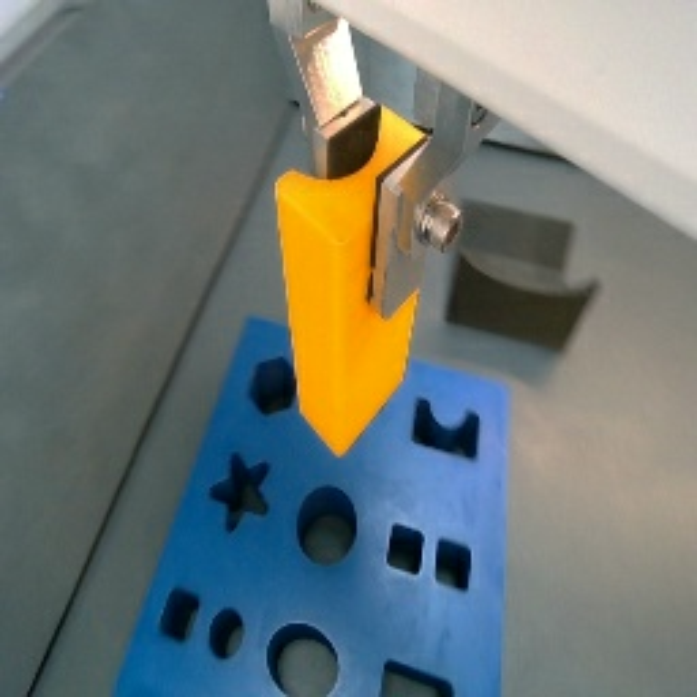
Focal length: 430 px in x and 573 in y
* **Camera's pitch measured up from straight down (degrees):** 35
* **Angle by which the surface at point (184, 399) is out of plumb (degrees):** 90
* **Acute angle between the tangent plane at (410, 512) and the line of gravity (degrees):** 90
